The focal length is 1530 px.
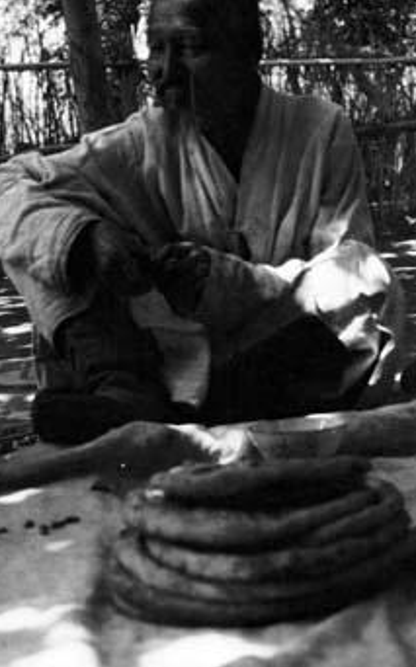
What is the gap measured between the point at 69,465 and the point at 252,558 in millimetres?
1208

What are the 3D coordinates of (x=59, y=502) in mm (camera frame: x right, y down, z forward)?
(-349, 398, 3607)

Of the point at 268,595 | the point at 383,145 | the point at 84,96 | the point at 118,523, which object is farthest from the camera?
the point at 383,145

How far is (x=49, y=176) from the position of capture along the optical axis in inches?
181

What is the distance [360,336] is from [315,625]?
72.7 inches

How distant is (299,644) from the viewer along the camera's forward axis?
257 cm

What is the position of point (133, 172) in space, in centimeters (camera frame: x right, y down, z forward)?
(-23, -49, 468)

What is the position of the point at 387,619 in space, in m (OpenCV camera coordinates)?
(0.31, 0.50, 2.67)

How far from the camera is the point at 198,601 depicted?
2686 millimetres

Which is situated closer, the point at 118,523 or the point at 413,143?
the point at 118,523

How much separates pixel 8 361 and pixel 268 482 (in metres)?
4.05

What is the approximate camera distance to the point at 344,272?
4441 millimetres

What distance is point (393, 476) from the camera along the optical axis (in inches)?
147

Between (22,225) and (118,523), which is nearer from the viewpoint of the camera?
(118,523)

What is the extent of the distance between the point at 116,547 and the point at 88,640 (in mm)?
314

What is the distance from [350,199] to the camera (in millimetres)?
4681

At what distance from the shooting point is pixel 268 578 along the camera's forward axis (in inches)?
105

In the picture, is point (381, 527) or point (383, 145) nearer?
point (381, 527)

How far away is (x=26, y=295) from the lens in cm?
444

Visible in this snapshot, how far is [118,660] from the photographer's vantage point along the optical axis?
258 centimetres

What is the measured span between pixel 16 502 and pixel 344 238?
145cm

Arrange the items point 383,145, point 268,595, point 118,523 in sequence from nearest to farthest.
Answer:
point 268,595, point 118,523, point 383,145

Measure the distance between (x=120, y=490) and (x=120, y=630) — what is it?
978mm
